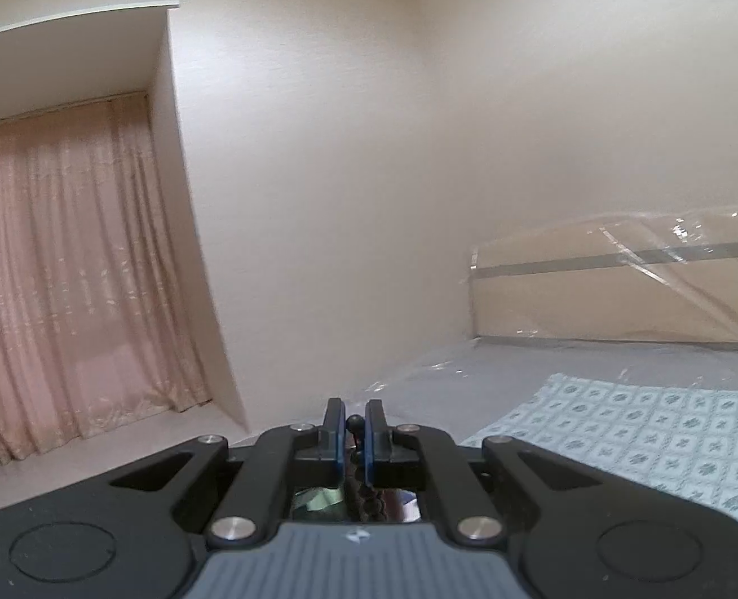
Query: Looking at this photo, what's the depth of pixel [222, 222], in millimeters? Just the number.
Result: 1411
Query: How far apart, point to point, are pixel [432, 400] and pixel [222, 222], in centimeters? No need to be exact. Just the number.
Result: 95
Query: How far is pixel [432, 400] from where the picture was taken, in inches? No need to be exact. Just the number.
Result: 54
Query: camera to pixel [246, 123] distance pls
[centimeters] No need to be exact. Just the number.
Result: 147
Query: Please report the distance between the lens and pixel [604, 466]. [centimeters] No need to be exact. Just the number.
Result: 73
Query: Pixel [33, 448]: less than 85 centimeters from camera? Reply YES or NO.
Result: NO
